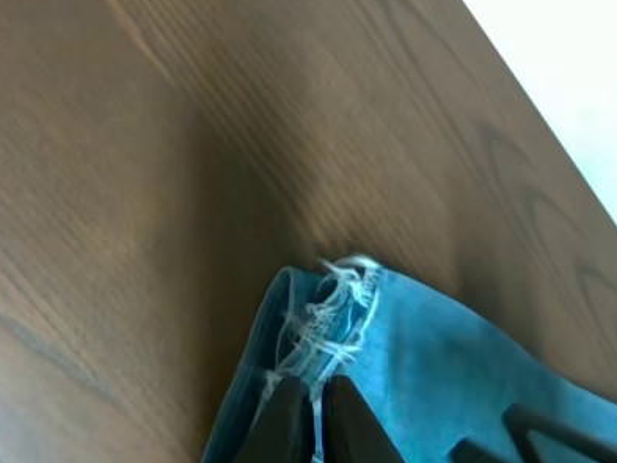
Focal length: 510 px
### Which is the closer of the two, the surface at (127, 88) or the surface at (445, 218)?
surface at (127, 88)

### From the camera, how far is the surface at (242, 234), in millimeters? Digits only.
392

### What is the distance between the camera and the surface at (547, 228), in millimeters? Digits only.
573

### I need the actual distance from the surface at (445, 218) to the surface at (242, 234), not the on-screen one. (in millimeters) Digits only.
214

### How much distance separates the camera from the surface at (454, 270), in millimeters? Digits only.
493

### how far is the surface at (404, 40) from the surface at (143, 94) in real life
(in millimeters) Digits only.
277

